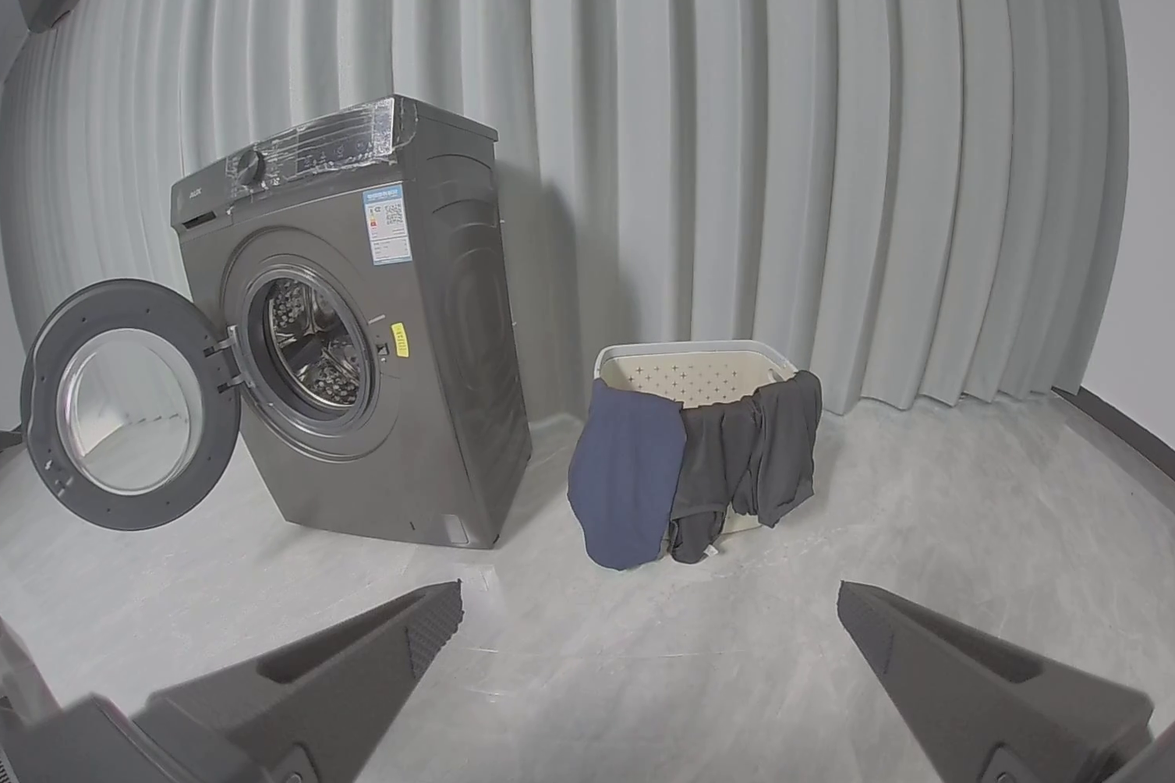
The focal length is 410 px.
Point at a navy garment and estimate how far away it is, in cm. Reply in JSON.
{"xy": [625, 465], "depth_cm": 67.1}
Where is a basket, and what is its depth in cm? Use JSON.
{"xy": [693, 373], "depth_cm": 92.1}
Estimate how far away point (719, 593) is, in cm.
70.2
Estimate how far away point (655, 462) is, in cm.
66.7
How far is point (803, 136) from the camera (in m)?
0.906
